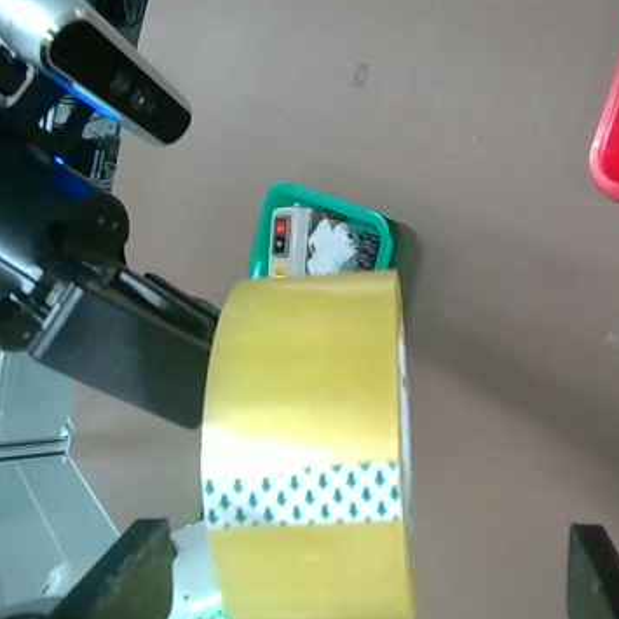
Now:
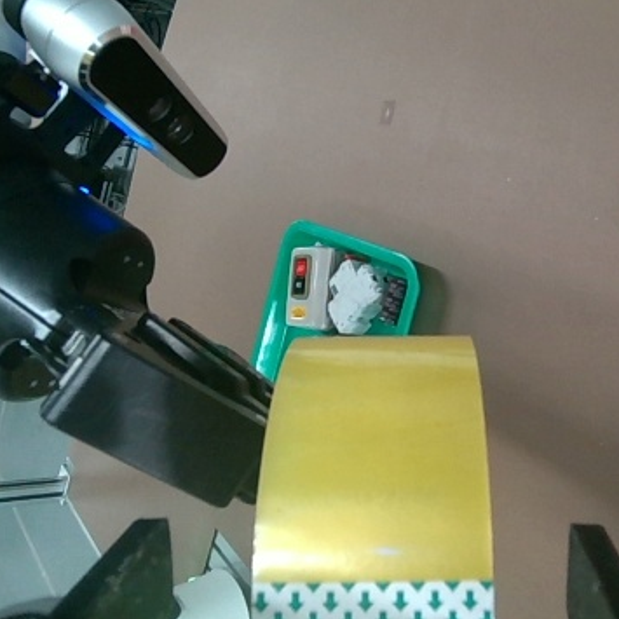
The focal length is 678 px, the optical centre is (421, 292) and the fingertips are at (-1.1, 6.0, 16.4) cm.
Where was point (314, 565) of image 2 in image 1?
[251, 456]
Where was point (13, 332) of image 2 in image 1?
[2, 287]
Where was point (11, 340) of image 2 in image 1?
[1, 295]
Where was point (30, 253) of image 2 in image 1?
[12, 218]
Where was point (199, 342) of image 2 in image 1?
[171, 292]
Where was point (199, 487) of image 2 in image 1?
[171, 410]
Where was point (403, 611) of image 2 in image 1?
[325, 489]
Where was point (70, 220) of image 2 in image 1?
[46, 187]
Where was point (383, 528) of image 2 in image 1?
[308, 425]
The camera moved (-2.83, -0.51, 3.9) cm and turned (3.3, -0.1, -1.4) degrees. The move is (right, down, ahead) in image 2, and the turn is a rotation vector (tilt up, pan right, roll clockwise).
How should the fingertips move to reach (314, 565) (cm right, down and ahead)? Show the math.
Same point in image 1: (251, 456)
Lens distortion: small
With the camera's turn undone = (251, 456) rotated by (-3.3, 0.1, 1.4) degrees = (245, 494)
Shift in y = 494 − 565 = -71 px
Pixels from centre = 494 − 292 = 202 px
Depth = (focal length × move down − pixels from centre × move ahead) ÷ shift = (678 × (-0.51) − 202 × 3.9) ÷ (-71) = (-345.78 − 787.8) ÷ (-71) = -1133.58 ÷ (-71) = 16.0 cm
Right of the camera = (x − centre x) × depth ÷ focal length = (314 − 421) × 16.0 ÷ 678 = -2.5 cm
Down from the camera = (y − centre y) × depth ÷ focal length = (565 − 292) × 16.0 ÷ 678 = 6.4 cm
From the fingertips = (right, down, depth) − fingertips = (-2.5, 6.4, 16.0) − (-1.1, 6.0, 16.4) = (-1.4, 0.4, -0.4) cm
Would closing now pinch that exact spot? yes
